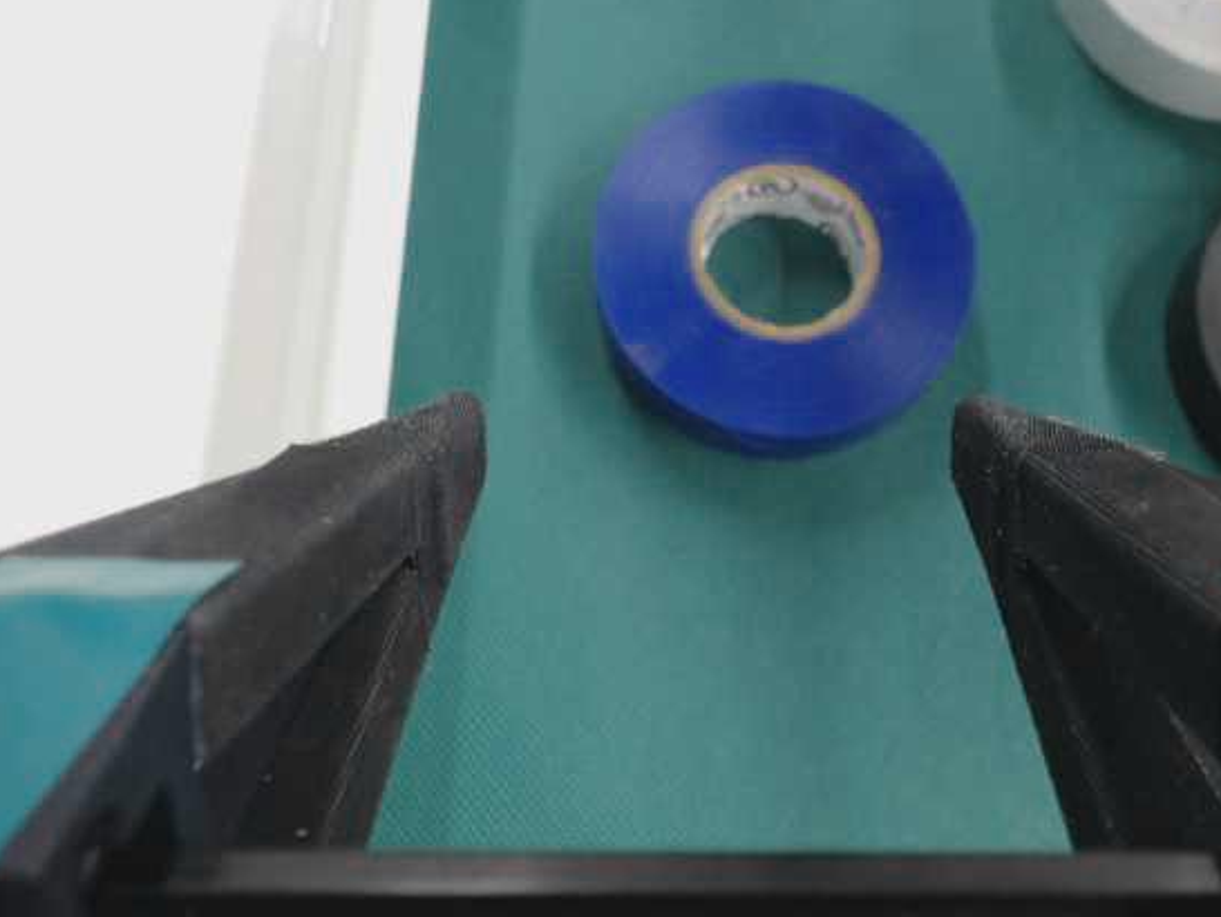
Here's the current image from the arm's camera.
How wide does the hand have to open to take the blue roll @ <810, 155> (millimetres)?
72 mm
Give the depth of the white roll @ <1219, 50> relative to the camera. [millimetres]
291 mm
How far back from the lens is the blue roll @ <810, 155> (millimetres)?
280 mm
